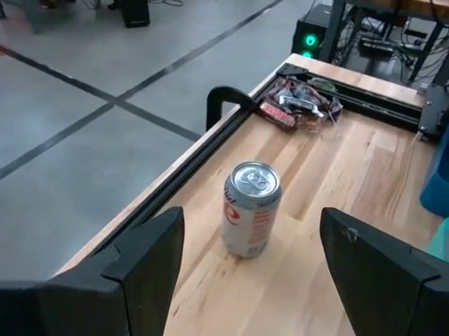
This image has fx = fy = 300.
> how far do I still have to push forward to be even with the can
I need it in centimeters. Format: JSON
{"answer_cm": 20.7}
